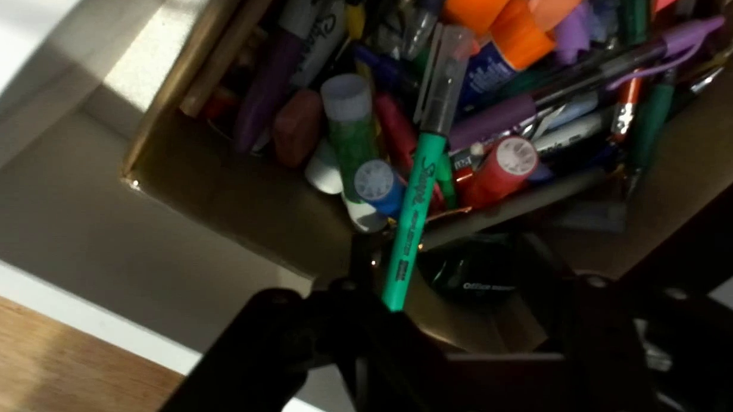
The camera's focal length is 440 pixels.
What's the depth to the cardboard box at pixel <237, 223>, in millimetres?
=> 155 mm.
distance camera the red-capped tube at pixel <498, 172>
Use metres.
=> 0.185 m.
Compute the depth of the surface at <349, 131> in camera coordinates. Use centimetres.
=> 17.6 cm.
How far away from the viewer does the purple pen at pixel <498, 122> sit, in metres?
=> 0.181 m.
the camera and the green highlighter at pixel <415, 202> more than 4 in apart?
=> Yes.
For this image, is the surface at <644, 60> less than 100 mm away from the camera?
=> No.
